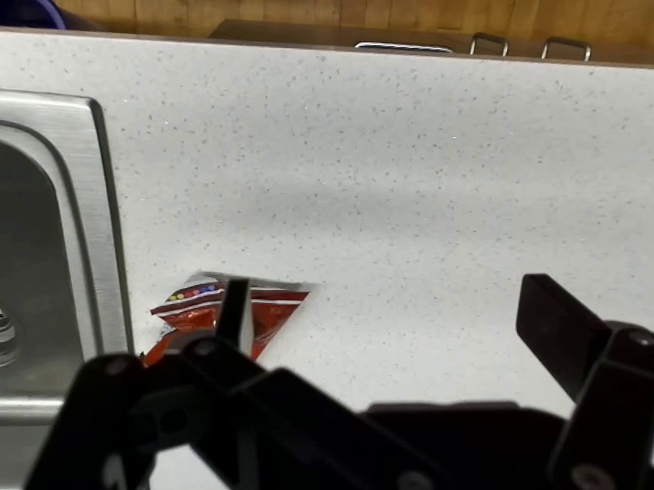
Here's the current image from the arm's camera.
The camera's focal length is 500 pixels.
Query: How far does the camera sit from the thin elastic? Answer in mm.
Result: not in frame
Query: Work out how far the packet is from the camera's viewpoint. Answer in mm.
Result: 392 mm
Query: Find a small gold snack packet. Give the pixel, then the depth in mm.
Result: small gold snack packet not visible
